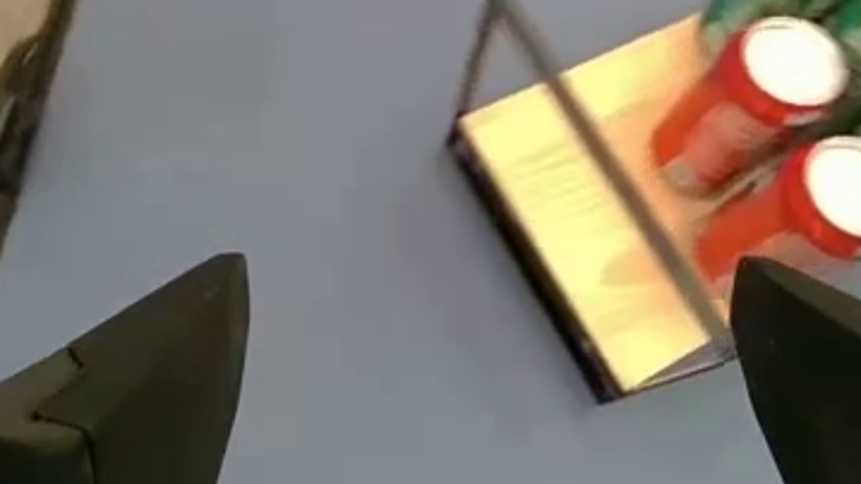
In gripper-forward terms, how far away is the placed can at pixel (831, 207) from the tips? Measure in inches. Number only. 10
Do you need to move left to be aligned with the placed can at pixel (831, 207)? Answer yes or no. No
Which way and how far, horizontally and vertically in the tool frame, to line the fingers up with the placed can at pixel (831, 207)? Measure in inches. right: 7, down: 4
